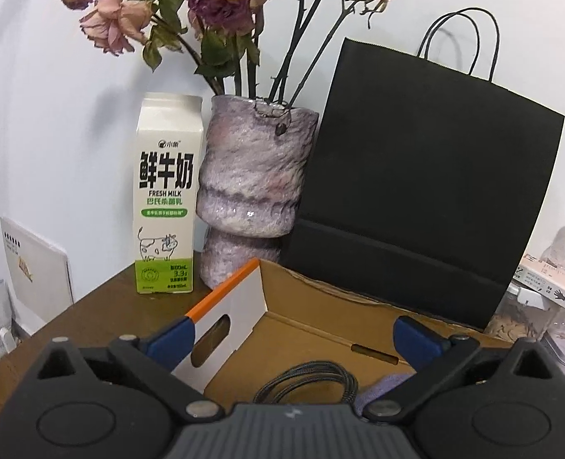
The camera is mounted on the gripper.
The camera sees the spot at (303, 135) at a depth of 12 in.
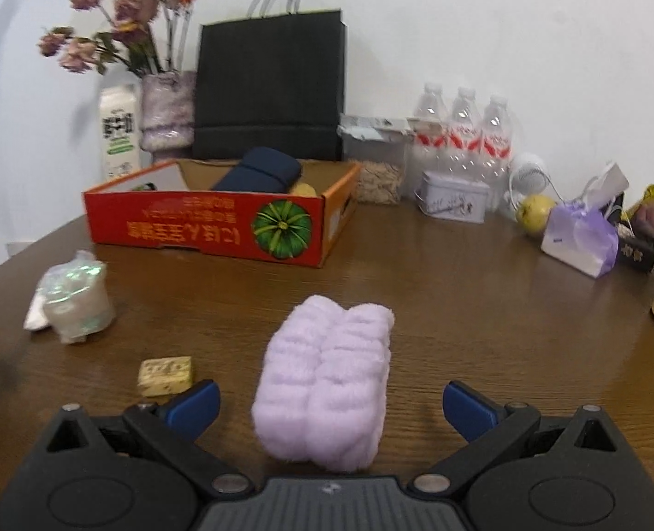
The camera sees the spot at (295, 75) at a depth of 19 in.
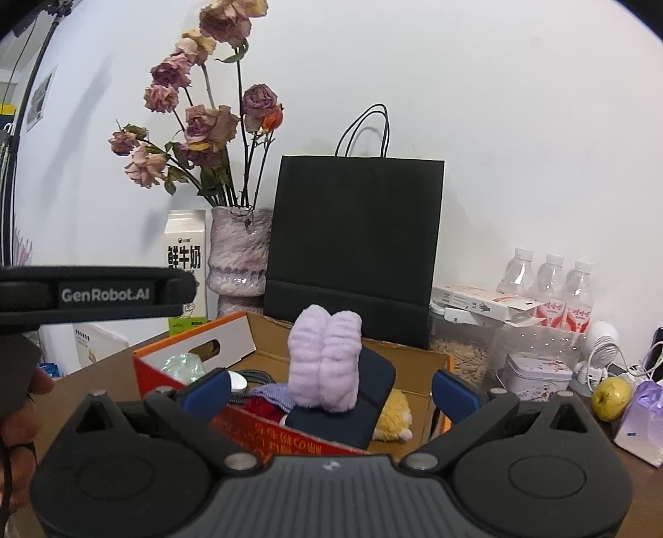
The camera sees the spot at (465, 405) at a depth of 4 in.
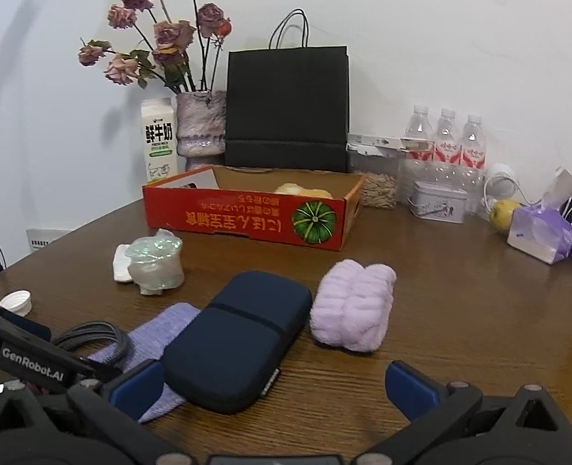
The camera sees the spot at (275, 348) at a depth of 9 in.
